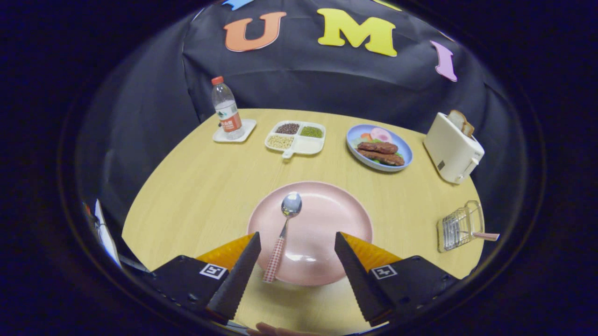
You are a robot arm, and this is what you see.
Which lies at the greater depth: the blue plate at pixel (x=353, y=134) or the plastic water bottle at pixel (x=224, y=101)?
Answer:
the blue plate
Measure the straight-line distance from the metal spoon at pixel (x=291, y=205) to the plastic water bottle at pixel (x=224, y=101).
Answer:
~13.8 inches
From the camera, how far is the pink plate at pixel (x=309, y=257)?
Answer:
~8.0 inches
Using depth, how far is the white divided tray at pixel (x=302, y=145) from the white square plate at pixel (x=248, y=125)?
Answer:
~9.1 inches
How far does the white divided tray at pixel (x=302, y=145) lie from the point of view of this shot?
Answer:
~15.6 inches
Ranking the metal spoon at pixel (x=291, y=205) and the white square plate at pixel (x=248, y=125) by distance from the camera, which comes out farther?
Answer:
the white square plate
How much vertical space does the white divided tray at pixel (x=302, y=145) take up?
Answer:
~0.9 inches
